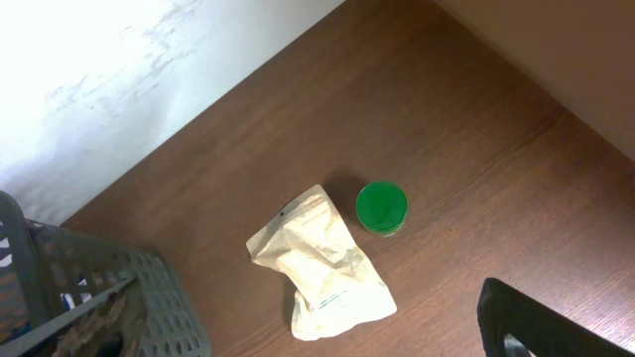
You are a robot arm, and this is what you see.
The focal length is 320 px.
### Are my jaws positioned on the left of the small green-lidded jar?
Yep.

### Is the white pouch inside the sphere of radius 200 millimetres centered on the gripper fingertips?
Nope.

